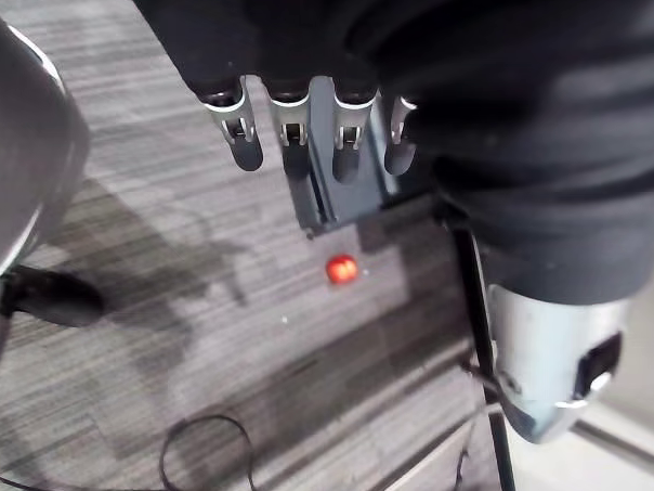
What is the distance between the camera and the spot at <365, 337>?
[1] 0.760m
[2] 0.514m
1
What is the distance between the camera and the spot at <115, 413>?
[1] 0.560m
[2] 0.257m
1
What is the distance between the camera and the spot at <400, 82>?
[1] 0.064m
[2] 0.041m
1
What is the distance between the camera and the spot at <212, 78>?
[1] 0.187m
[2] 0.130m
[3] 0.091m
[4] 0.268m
3
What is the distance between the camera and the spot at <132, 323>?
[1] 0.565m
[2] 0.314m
1
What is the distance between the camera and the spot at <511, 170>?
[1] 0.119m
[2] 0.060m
2
